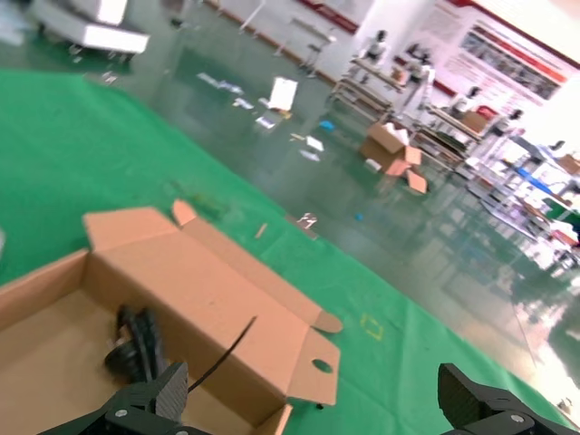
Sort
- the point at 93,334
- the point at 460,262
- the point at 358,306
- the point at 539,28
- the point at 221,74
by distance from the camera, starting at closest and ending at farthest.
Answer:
the point at 93,334, the point at 358,306, the point at 460,262, the point at 221,74, the point at 539,28

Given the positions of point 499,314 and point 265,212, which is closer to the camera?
point 265,212

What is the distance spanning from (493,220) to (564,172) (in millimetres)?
1200

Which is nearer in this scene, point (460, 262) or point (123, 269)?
point (123, 269)

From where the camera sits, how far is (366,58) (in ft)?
21.079

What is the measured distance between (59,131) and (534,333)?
3895 mm

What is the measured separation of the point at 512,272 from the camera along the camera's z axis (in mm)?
4291

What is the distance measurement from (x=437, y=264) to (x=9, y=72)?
3325mm

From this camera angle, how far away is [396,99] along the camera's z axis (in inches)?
252.60

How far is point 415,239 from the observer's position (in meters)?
3.465

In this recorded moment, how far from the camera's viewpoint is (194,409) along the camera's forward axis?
0.321 meters

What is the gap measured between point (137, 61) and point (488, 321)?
392.4cm

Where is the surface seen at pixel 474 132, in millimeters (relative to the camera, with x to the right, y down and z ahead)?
(3115, -1484, 6023)

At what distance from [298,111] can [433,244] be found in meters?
2.426

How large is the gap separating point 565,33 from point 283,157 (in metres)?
5.674

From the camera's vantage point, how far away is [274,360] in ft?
1.199

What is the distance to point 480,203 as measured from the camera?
6032 millimetres

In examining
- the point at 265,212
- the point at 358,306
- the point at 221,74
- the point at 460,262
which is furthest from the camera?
the point at 221,74

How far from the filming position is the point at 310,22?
259.80 inches

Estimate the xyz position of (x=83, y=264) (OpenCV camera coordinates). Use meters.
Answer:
(-0.203, 0.043, 0.343)

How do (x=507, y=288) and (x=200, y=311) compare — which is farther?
(x=507, y=288)

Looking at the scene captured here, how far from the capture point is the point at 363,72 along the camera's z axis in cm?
636.2

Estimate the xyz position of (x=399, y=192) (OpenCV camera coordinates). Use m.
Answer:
(1.299, -0.328, 4.304)
